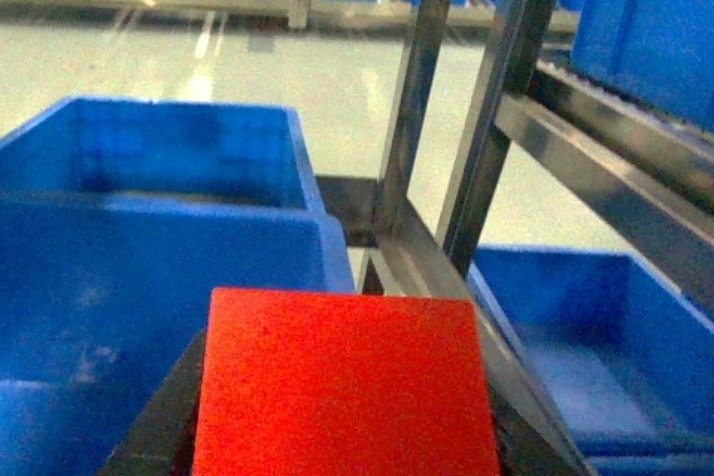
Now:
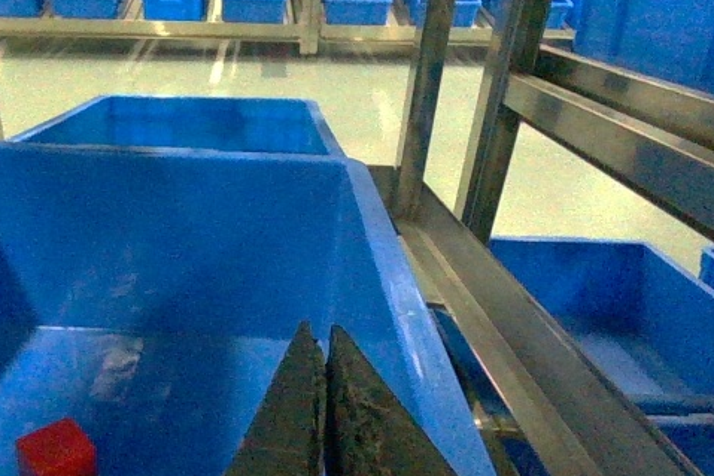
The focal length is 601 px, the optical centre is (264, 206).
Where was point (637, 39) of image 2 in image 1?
[641, 55]
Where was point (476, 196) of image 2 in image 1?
[462, 213]
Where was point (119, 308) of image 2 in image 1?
[71, 361]
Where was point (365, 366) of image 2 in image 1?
on the gripper
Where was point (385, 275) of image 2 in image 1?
hidden
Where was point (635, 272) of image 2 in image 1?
[619, 284]
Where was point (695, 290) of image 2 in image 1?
[678, 307]
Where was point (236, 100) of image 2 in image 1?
[213, 106]
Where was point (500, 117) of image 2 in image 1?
[490, 134]
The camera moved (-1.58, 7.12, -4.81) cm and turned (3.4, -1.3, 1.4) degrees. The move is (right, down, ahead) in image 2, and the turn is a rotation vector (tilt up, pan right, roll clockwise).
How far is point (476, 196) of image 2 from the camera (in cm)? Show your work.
Match in image 1: (462, 213)
Lens distortion: small
With the camera's turn undone = (462, 213) rotated by (-3.4, 1.3, -1.4) degrees = (478, 244)
Parallax in y = 244 - 196 = 48 px
Pixels from centre = 244 - 206 = 38 px
Depth = (focal length × move down - pixels from centre × move ahead) / parallax = (601 × 7.12 - 38 × (-4.81)) / 48 = (4279.12 - (-182.78)) / 48 = 4461.9 / 48 = 93.0 cm
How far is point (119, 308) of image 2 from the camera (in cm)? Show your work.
Match in image 1: (71, 361)
Lens distortion: small
With the camera's turn undone = (71, 361) rotated by (-3.4, 1.3, -1.4) degrees = (87, 403)
Parallax in y = 403 - 308 = 95 px
Pixels from centre = 403 - 206 = 197 px
Depth = (focal length × move down - pixels from centre × move ahead) / parallax = (601 × 7.12 - 197 × (-4.81)) / 95 = (4279.12 - (-947.57)) / 95 = 5226.69 / 95 = 55.0 cm
